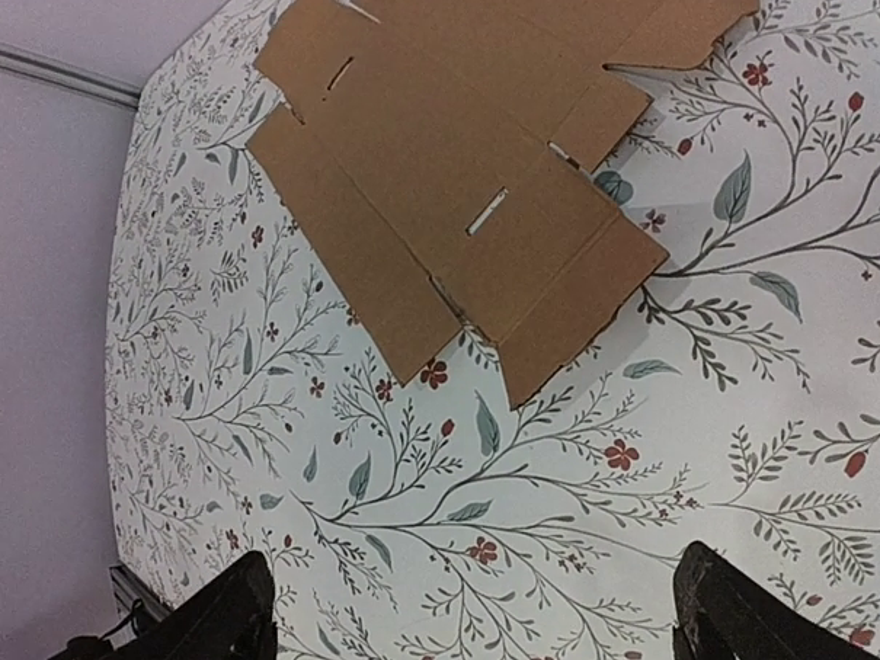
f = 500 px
Does the cardboard located at (431, 92) lie left or right of the jaws? From what I can see, left.
how far forward must the claw go to be level with the cardboard located at (431, 92)
Roughly is fine. Roughly 24 cm.
Tell me whether the hand should shift up or down, as the wrist camera sees it, to point at the cardboard located at (431, 92). Go up.
